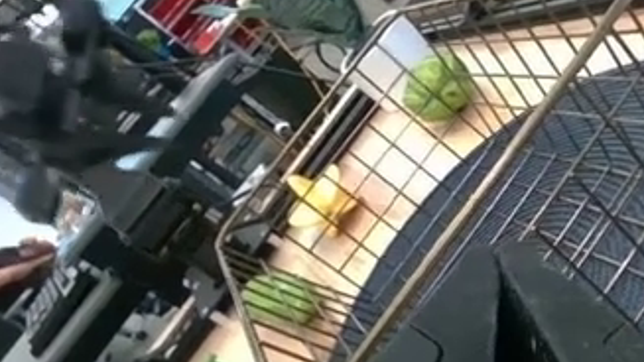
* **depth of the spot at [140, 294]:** 1.15m
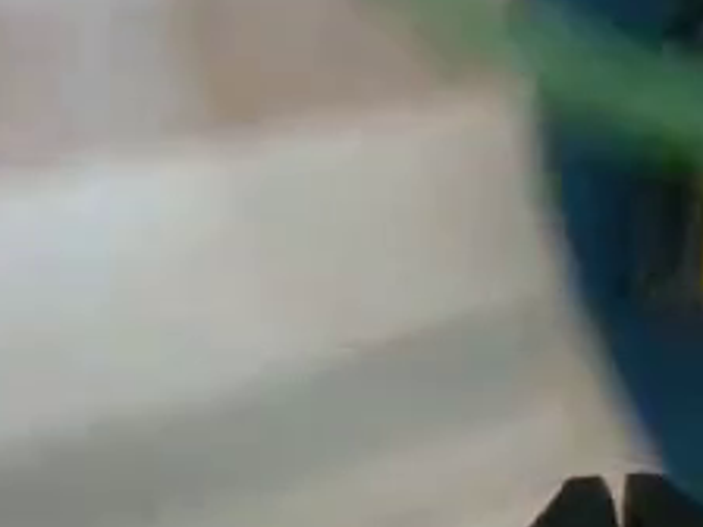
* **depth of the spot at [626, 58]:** 0.22m
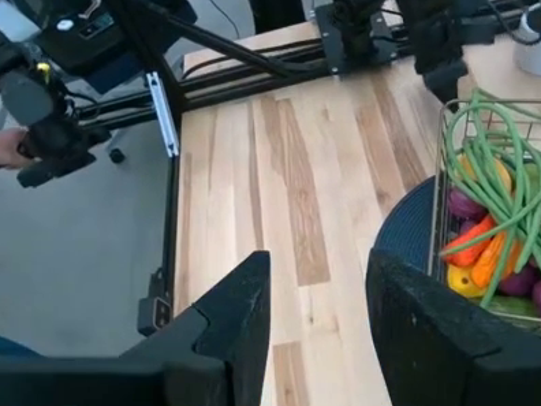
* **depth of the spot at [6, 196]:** 2.11m
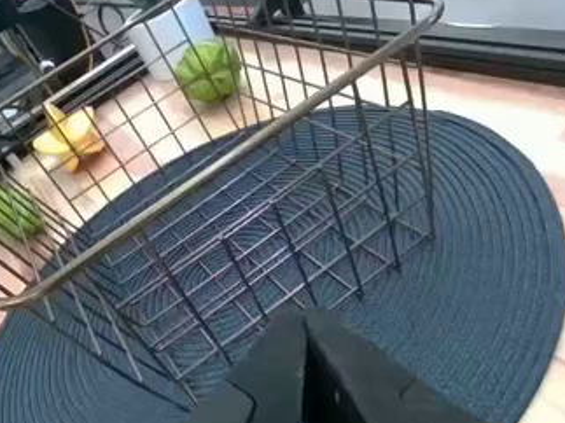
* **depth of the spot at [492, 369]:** 0.24m
